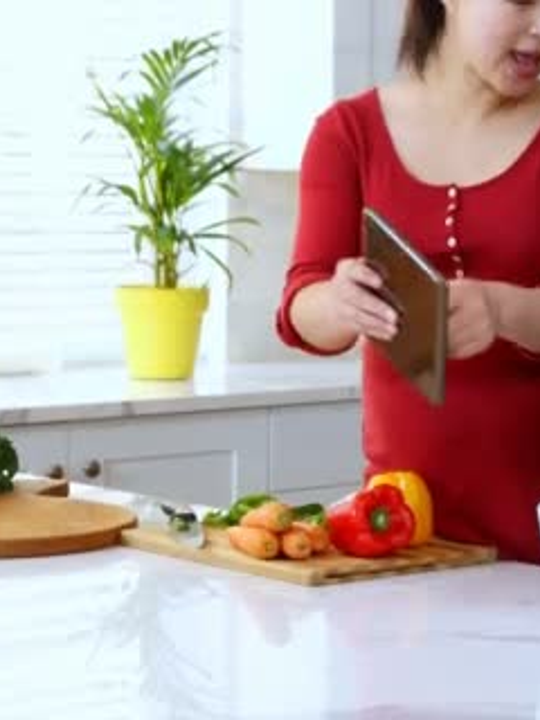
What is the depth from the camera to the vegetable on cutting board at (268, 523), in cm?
243.2
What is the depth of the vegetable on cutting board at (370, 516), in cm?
246.3
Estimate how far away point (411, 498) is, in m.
2.596
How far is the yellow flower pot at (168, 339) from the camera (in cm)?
436.3
